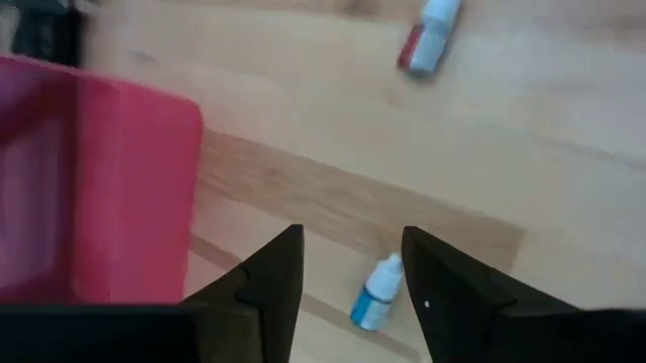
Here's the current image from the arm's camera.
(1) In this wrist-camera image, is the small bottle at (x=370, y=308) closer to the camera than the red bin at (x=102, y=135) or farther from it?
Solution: Closer
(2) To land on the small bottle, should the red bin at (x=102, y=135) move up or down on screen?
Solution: Down
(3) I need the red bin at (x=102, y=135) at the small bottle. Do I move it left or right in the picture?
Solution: Right
